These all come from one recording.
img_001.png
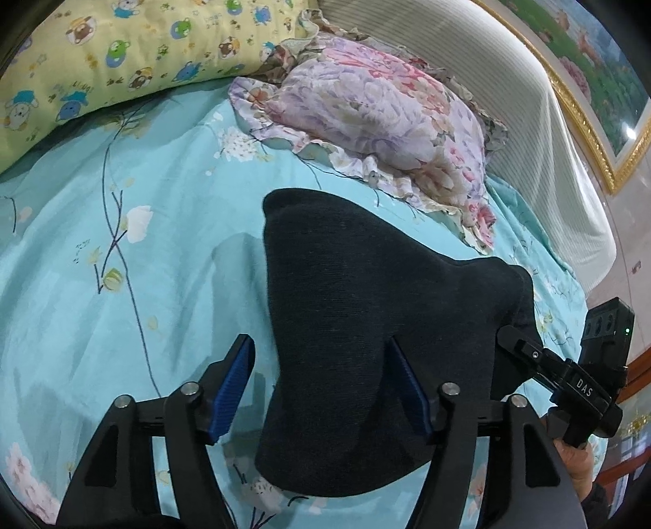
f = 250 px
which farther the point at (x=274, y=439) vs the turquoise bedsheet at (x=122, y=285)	The turquoise bedsheet at (x=122, y=285)
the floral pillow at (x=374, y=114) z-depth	268 millimeters
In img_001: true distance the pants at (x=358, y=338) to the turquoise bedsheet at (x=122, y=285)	137 millimeters
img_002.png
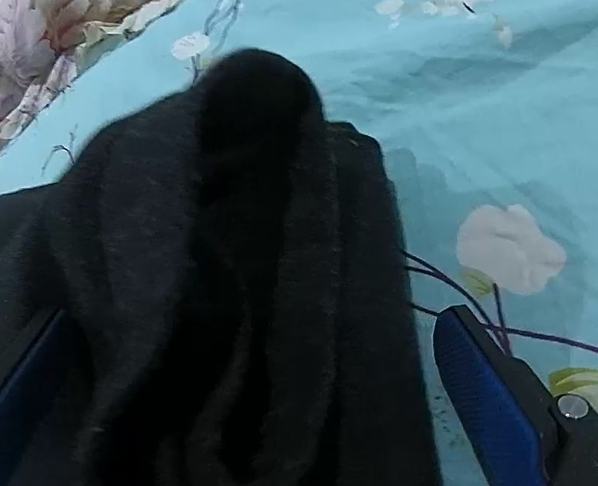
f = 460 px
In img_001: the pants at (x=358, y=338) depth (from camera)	98 millimeters
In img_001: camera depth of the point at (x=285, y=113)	260 millimeters
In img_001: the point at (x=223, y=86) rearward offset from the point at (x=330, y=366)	147 millimeters
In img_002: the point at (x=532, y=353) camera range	103 millimeters
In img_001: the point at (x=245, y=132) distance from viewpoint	235 millimeters
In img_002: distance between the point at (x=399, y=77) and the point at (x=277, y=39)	96 millimeters
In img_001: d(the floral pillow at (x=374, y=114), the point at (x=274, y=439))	338 millimeters
